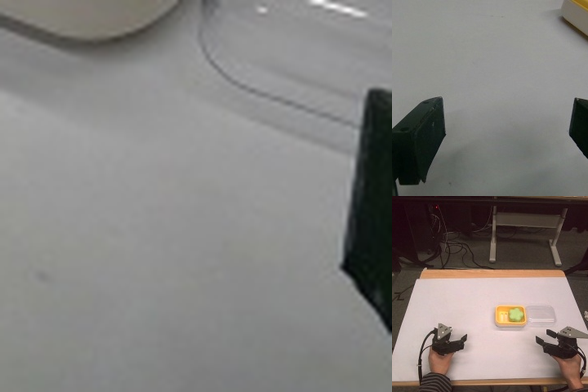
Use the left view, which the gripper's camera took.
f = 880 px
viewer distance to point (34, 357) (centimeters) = 16.4
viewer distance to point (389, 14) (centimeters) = 21.3
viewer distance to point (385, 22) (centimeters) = 21.2
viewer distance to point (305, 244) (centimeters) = 17.9
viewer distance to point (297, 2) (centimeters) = 21.6
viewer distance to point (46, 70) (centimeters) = 20.6
